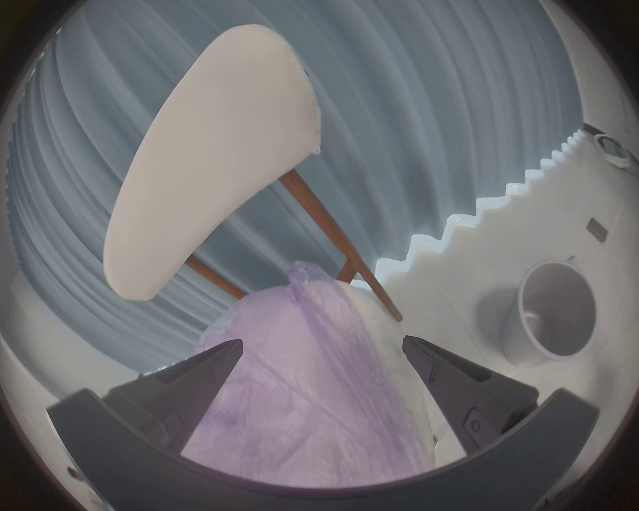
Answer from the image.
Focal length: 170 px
Query: Tell me how far into the scene point (312, 280) sits, measured from the camera.
1: 9.9 inches
2: 6.2 inches
Result: 1
Query: Point (268, 320) is how far from the camera?
1: 29.4 inches
2: 8.4 inches
3: 15.7 inches
Result: 2
Query: Compute the norm of the vector from point (268, 320) to point (227, 200).
1: 33.1 inches
2: 15.1 inches
3: 6.9 inches
4: 3.2 inches
Result: 3
Query: 56 inches — is point (206, 296) closer than that to the camera?
1: Yes
2: No
Result: 1
Query: Point (227, 200) — depth?
1: 15.2 inches
2: 5.0 inches
3: 26.5 inches
4: 8.7 inches
Result: 4
Query: camera to point (366, 334) longer than camera to point (230, 286)?
1: Yes
2: No
Result: 2
